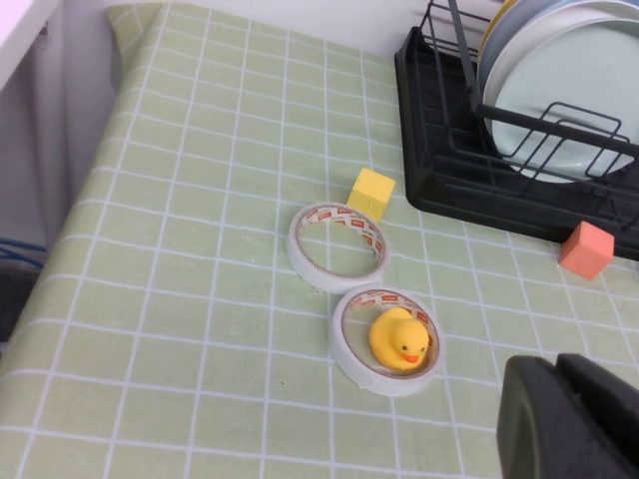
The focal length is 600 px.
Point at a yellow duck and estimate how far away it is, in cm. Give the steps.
Location: (397, 338)
Endpoints: (374, 321), (422, 360)
Size in the image = sqrt((422 - 374)^2 + (360 - 321)^2) = 62 px
Real size ≈ 4.8 cm
Depth = focal length * real size / size in the image = 600 * 4.8 / 62 = 46.5 cm
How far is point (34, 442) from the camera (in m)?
0.377
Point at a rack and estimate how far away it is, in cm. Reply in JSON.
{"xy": [460, 179], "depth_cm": 60.9}
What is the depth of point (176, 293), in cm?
47.5
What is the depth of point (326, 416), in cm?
43.9
